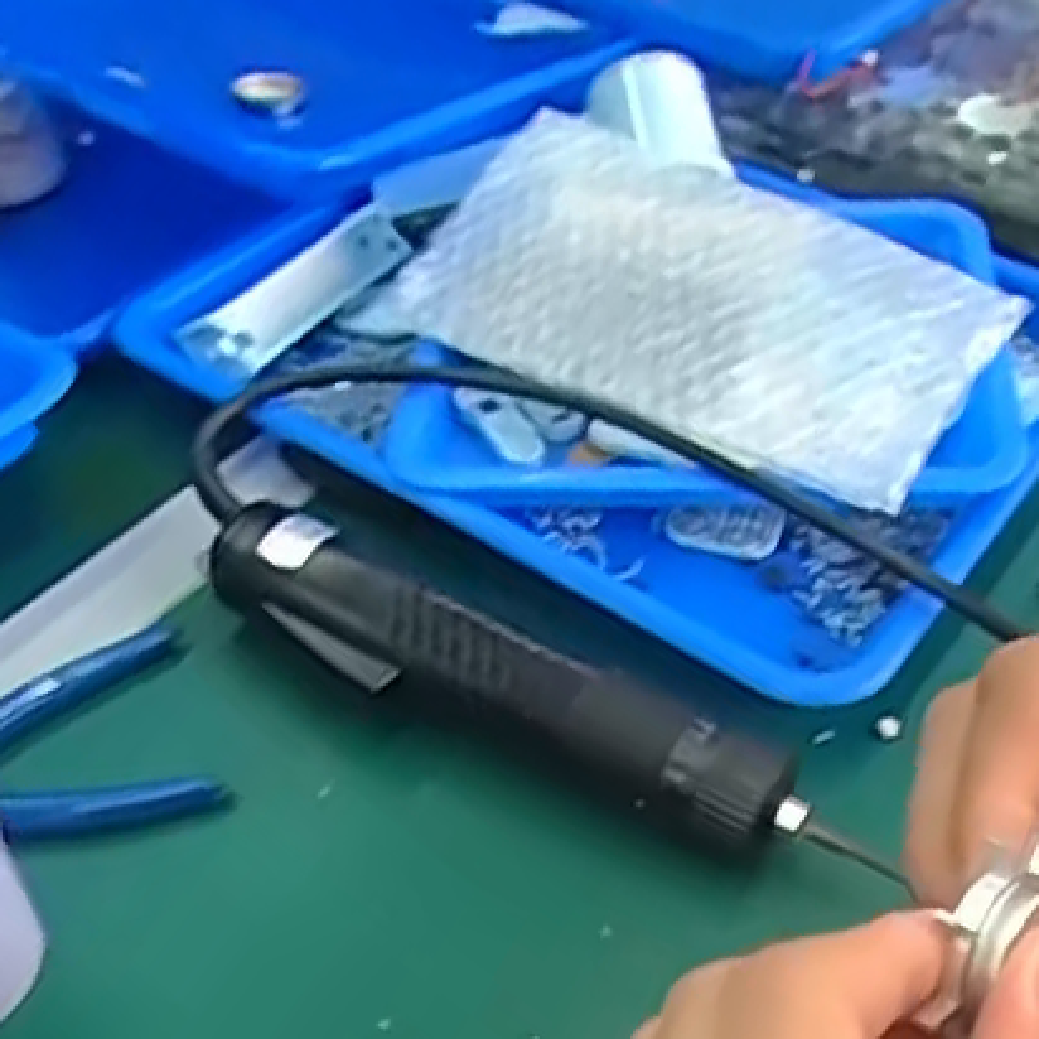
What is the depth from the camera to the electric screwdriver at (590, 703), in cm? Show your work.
Opposite edges: (215, 537), (903, 881)
Physical span across the view ≈ 23.7 cm
Span in the image = √((903 - 215)² + (881 - 537)²) = 769 px
Focal length ≈ 1430 px
Distance from the camera = focal length · physical span / span in the image = 1430 · 23.7 / 769 = 44.1 cm
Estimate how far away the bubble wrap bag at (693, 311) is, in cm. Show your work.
Opposite edges: (451, 212), (969, 397)
Physical span across the view ≈ 20.9 cm
Span in the image = √((969 - 451)² + (397 - 212)²) = 550 px
Distance from the camera = focal length · physical span / span in the image = 1430 · 20.9 / 550 = 54.3 cm
